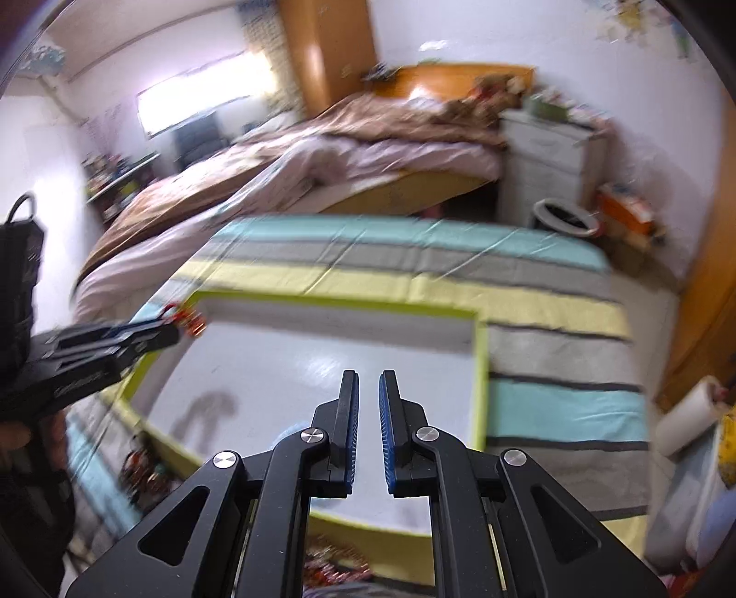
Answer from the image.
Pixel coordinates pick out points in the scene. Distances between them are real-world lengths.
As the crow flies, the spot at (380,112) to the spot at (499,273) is 66.7 in.
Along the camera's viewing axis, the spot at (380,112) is 57.6 in out.
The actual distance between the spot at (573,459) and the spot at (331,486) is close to 6.6 in.
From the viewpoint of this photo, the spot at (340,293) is 10.9 in away.
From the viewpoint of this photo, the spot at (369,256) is 12.3 in away.
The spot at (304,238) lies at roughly 14.4 in from the camera.
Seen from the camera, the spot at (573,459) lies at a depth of 5.0 in.
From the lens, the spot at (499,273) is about 10.4 in away.
